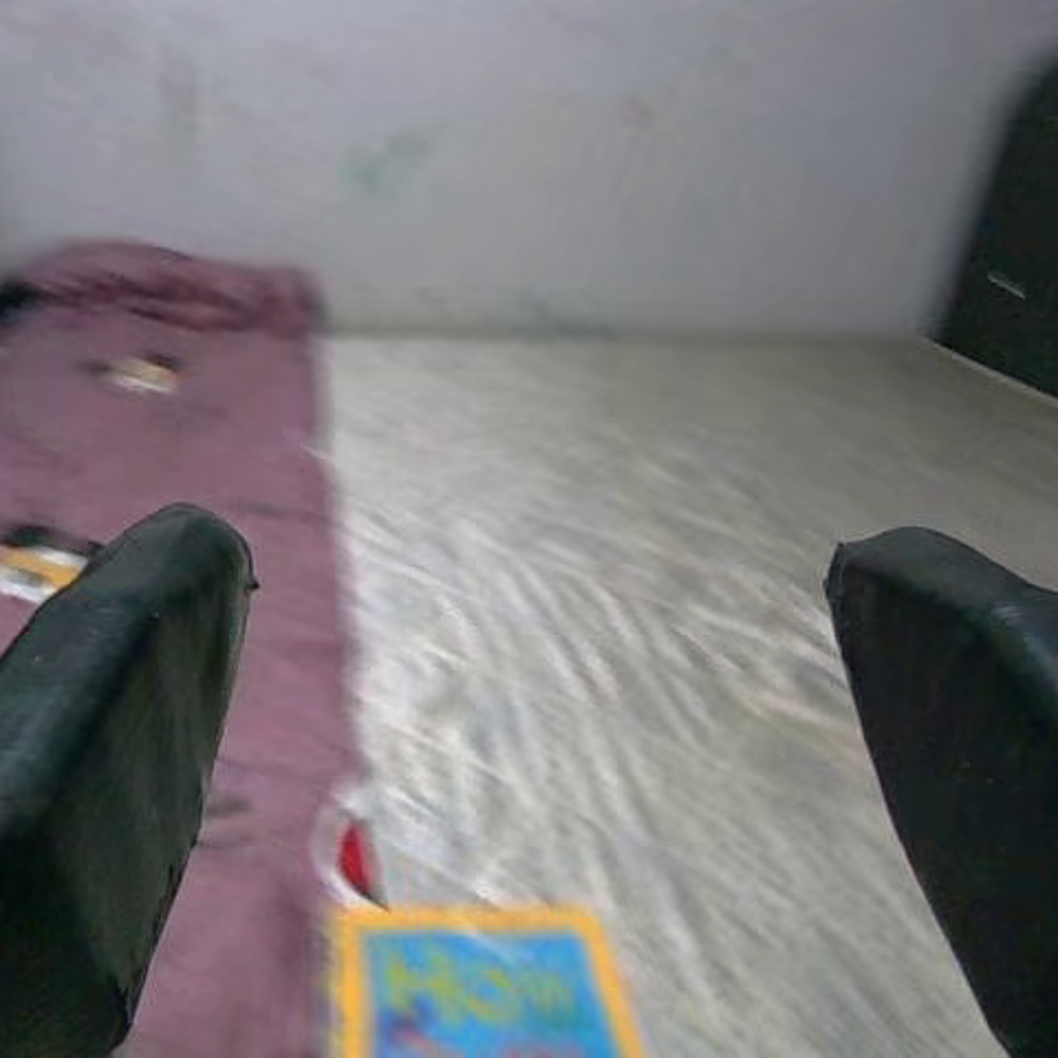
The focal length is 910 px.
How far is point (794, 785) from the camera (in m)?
0.65
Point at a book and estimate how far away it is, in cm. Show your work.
Pixel: (477, 988)
Edge pixels: (329, 977), (620, 977)
Apparent size = 620 - 329 = 291 px
Real size ≈ 16.0 cm
Depth = focal length × real size / apparent size = 910 × 16.0 / 291 = 50.0 cm
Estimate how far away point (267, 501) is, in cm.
91.1
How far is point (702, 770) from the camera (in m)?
0.66
